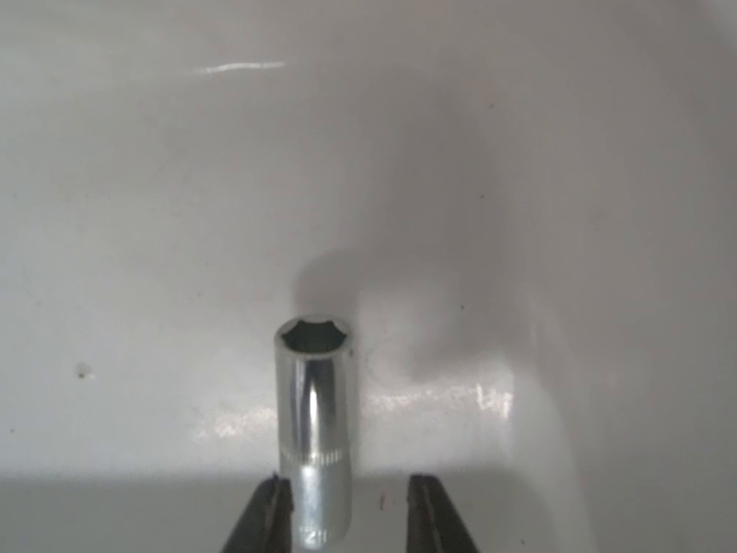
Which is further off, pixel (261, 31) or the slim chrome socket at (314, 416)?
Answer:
I'd go with the slim chrome socket at (314, 416).
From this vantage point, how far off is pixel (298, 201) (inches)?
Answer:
I'd estimate 4.0 in.
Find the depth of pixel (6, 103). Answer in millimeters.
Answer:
95 mm or so.
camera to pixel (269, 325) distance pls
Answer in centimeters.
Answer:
I'd estimate 11.3 cm.
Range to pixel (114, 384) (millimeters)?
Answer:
Roughly 123 mm.
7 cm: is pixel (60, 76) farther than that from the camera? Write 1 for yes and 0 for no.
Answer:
1
